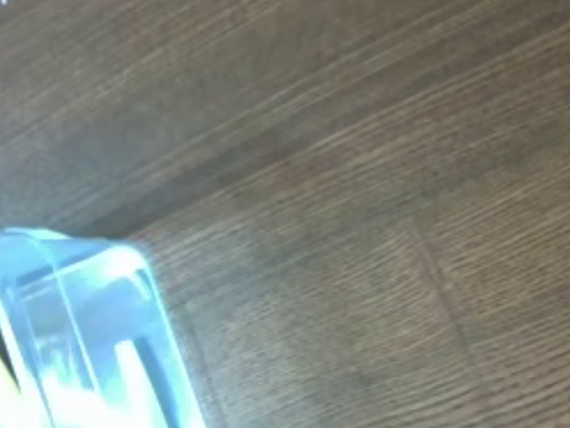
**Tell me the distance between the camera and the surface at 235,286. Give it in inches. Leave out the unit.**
13

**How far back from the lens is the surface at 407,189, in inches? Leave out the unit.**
12

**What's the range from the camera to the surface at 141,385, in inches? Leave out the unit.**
13

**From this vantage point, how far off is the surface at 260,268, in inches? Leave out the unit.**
13

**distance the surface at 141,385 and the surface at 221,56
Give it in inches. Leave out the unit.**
6

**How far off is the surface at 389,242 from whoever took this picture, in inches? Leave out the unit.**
12

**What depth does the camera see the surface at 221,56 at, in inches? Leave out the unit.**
13

